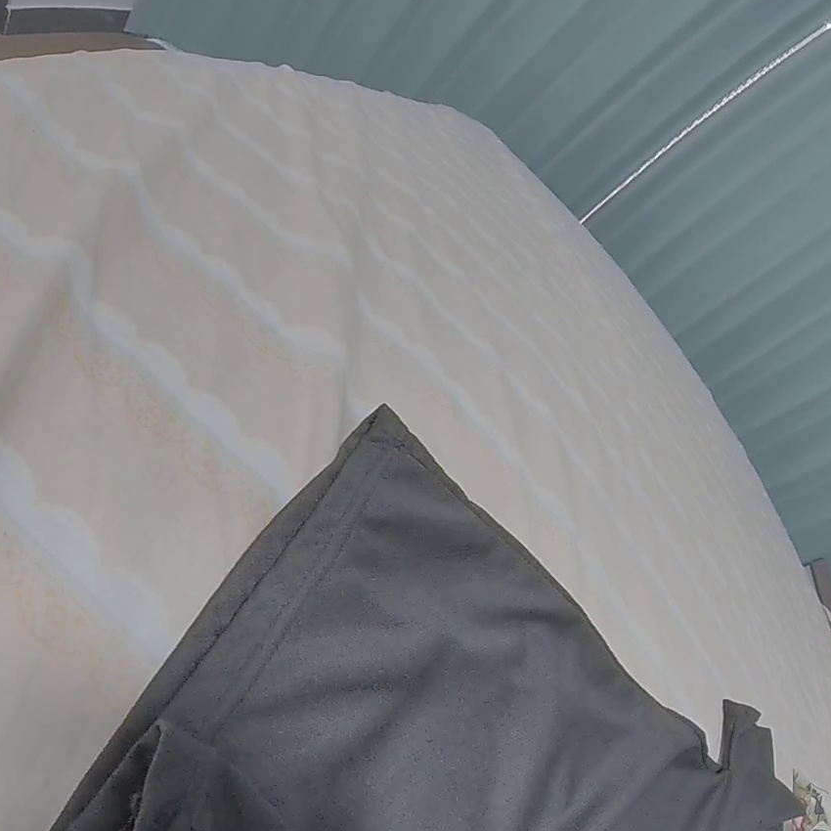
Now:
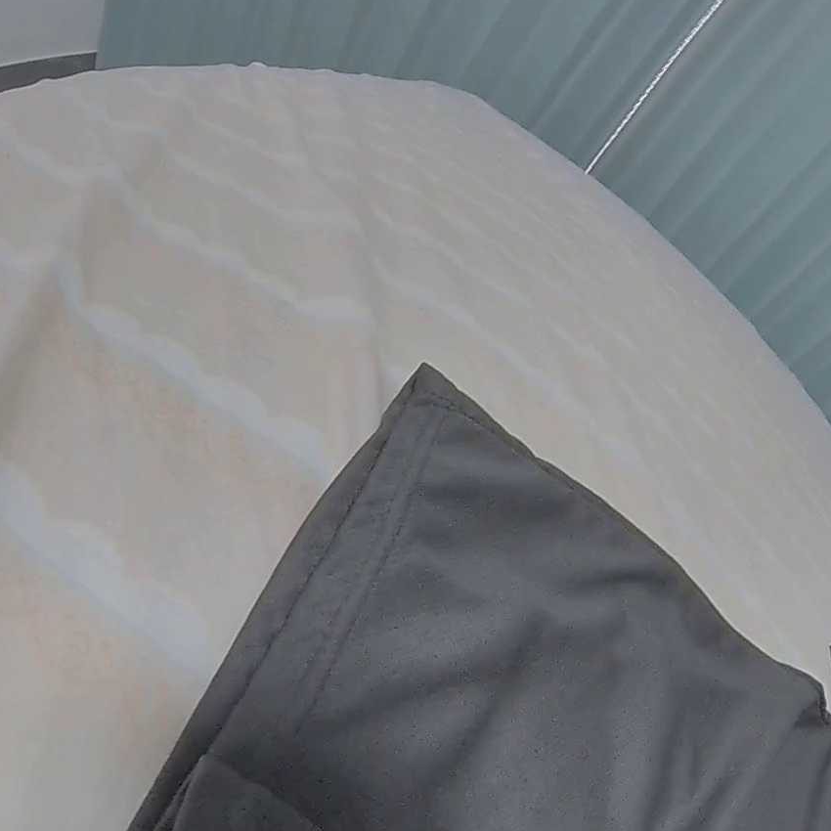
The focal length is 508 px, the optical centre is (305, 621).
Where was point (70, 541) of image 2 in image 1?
[57, 525]
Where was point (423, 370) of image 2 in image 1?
[382, 409]
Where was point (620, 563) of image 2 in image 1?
[529, 603]
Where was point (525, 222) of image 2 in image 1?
[507, 270]
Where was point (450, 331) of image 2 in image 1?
[413, 372]
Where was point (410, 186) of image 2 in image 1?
[405, 220]
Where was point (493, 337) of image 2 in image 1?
[452, 383]
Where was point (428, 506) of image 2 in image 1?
[367, 534]
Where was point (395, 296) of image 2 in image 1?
[370, 333]
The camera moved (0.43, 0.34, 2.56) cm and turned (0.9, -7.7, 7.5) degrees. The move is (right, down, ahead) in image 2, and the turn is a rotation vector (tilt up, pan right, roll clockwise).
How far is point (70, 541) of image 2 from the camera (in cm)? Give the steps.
In image 1: (57, 525)
Lens distortion: too large to triangulate
Estimated depth ≈ 12.8 cm
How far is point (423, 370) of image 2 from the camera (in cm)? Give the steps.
In image 1: (382, 409)
Lens distortion: too large to triangulate
Estimated depth ≈ 19.8 cm
